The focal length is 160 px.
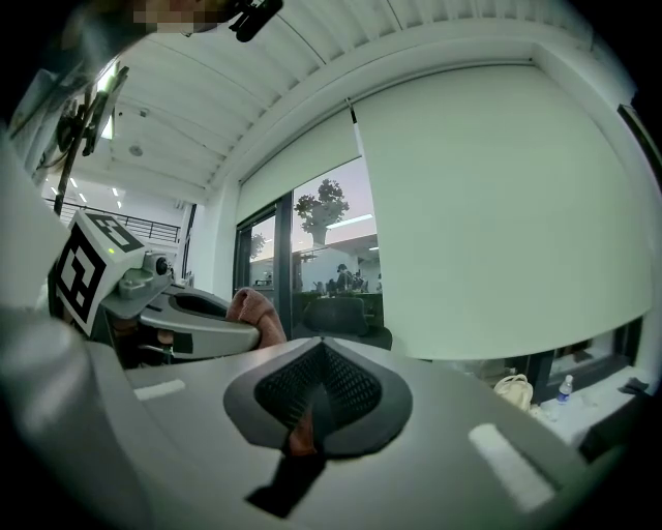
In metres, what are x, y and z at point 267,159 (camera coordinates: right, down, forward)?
(-0.757, -1.246, 1.652)

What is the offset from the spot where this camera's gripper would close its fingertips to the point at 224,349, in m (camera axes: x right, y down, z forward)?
(-0.082, 0.022, 0.002)

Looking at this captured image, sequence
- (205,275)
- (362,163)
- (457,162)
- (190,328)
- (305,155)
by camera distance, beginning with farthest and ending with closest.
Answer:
(205,275)
(305,155)
(362,163)
(457,162)
(190,328)

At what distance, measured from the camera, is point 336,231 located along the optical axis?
1058 millimetres

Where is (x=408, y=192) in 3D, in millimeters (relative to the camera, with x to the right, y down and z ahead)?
(409, -360, 723)

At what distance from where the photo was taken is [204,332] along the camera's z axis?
0.097m

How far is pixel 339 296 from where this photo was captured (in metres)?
1.001

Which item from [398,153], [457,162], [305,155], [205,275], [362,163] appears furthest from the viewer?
[205,275]

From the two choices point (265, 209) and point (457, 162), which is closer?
point (457, 162)

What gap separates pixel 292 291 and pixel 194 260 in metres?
2.333

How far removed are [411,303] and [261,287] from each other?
136.3 centimetres

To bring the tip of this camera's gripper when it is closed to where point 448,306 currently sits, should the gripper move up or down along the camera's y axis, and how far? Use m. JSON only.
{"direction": "down", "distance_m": 0.142}

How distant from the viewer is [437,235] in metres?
0.626

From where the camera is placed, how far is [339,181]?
3.507ft

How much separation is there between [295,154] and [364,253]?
3.979 feet

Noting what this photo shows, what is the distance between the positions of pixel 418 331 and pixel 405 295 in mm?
177

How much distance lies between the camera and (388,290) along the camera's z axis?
73.1 centimetres

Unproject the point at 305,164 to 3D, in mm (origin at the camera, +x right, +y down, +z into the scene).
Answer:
(-205, -852, 1234)

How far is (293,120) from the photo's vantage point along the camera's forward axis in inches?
48.53

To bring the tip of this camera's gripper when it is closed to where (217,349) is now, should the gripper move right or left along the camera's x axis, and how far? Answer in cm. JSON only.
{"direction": "left", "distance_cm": 8.6}

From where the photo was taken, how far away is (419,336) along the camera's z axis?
0.612m

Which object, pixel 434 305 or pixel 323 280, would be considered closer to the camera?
pixel 434 305

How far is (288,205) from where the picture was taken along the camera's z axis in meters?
1.428

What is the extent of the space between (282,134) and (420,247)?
1752 millimetres

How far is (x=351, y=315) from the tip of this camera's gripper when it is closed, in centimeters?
63.4

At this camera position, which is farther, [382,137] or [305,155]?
[305,155]

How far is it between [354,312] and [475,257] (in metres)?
0.588
